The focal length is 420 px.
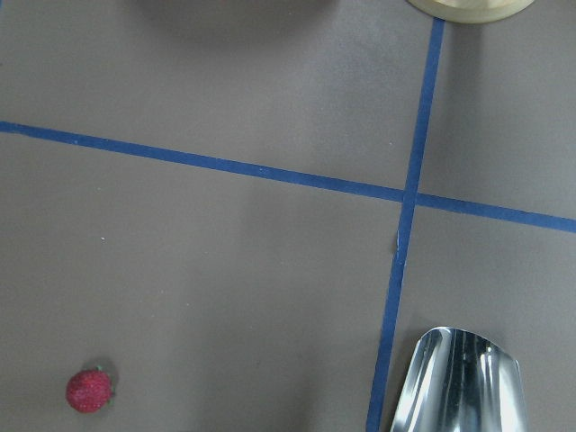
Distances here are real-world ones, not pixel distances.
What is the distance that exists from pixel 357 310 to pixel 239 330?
9.4 cm

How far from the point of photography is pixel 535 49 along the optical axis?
34.4 centimetres

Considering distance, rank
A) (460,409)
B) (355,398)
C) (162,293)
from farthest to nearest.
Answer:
(162,293)
(355,398)
(460,409)

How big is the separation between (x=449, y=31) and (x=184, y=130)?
0.240 meters

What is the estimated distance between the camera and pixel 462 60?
34.7cm

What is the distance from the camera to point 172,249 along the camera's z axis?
34.0 cm

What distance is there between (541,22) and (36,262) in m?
0.468

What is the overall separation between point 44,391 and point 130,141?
213 mm

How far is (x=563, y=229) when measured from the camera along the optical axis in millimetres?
322

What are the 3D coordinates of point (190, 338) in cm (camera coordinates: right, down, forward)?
(-7.8, 9.8, 32.8)

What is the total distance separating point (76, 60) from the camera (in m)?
0.373

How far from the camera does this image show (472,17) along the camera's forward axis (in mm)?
348

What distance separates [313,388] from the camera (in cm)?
31.6

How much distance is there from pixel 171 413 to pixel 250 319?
0.093m

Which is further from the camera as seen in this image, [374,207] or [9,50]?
[9,50]

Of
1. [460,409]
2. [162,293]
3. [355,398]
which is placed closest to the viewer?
[460,409]

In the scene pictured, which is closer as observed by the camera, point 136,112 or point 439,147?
point 439,147

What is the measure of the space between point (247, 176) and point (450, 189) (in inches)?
6.47

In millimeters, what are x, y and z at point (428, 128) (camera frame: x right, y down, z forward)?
(114, -71, 341)

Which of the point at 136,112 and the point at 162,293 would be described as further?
the point at 136,112

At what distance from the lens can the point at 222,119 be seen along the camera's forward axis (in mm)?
354

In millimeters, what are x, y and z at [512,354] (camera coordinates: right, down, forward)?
(167, 104, 310)

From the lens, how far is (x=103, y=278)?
13.40 inches
